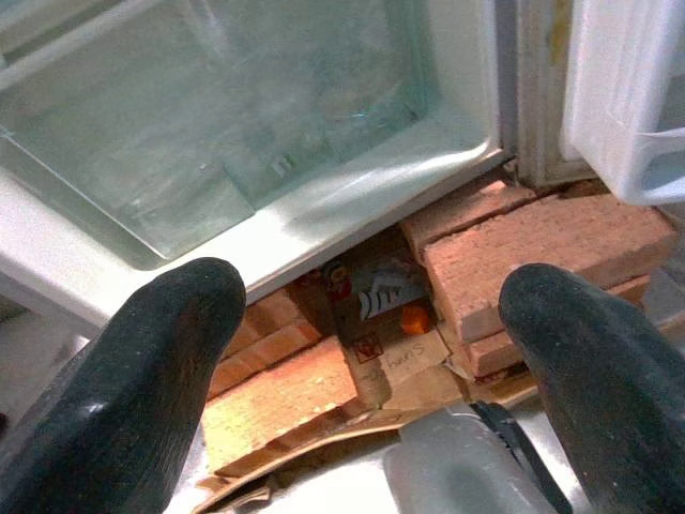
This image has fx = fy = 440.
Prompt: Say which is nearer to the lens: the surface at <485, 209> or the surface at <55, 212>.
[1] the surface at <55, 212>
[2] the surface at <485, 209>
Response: [1]

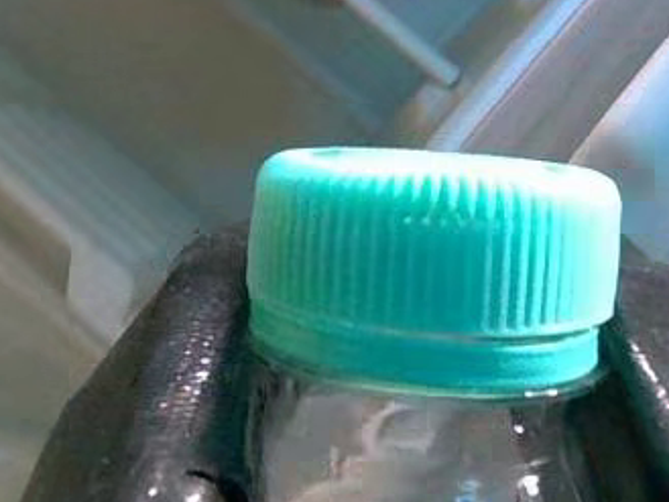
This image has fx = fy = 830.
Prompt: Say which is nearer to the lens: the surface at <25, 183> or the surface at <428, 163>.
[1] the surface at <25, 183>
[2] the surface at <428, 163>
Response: [2]

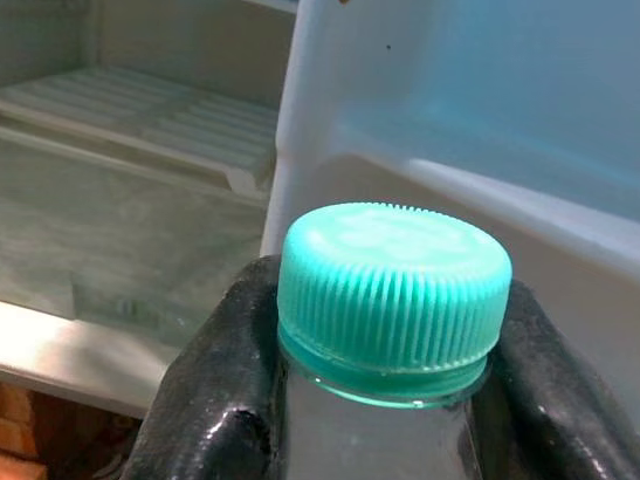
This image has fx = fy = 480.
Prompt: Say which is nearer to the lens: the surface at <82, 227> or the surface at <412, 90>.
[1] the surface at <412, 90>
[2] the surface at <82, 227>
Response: [1]

